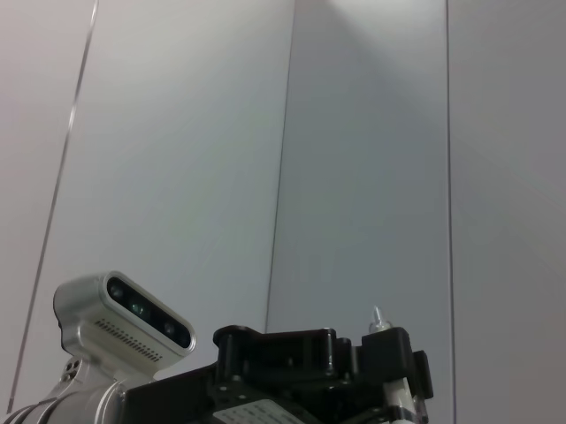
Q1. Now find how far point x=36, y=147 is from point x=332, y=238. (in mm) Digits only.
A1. 436

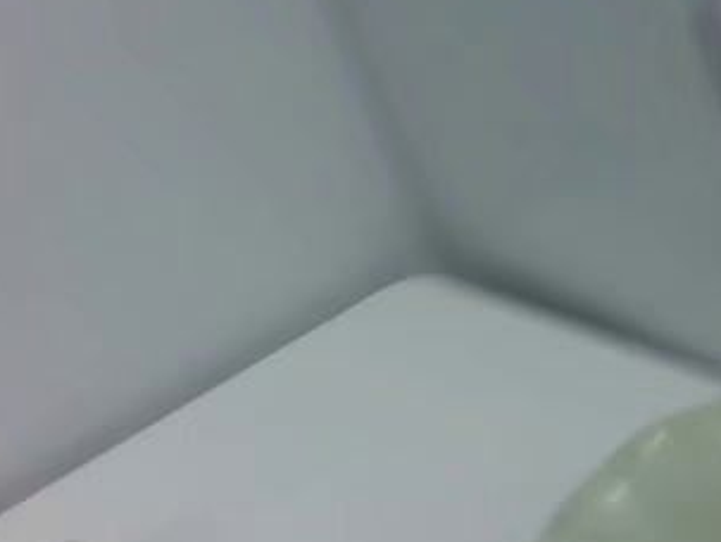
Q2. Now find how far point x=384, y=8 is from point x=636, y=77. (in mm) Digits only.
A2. 265

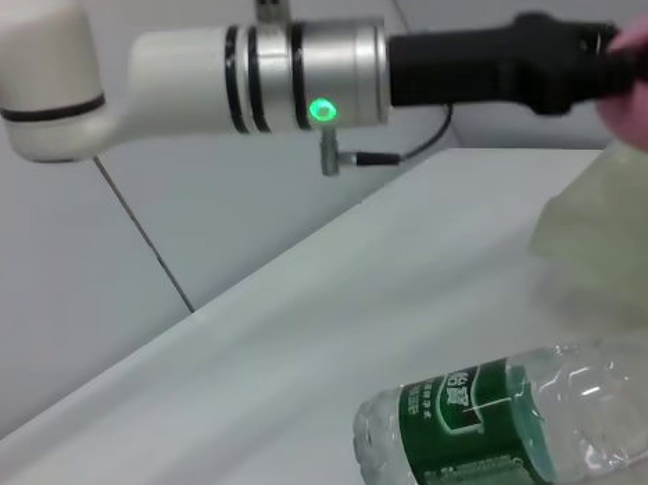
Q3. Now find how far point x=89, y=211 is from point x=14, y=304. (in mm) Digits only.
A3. 117

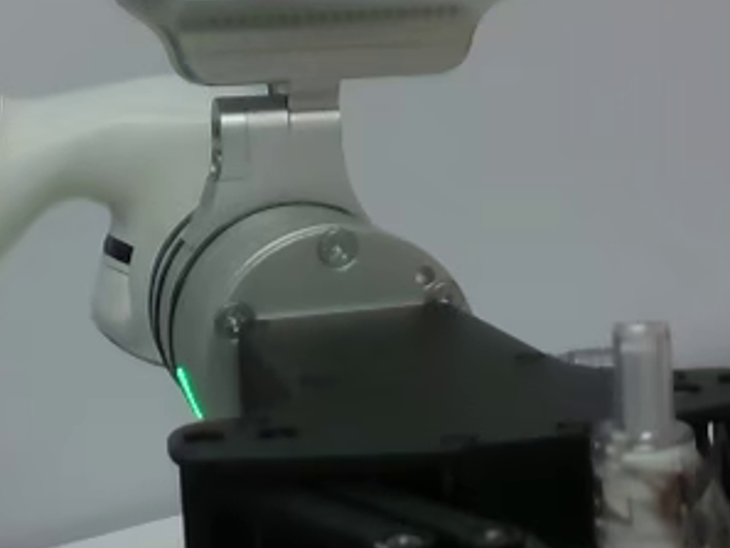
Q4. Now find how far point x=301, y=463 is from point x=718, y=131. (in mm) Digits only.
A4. 671

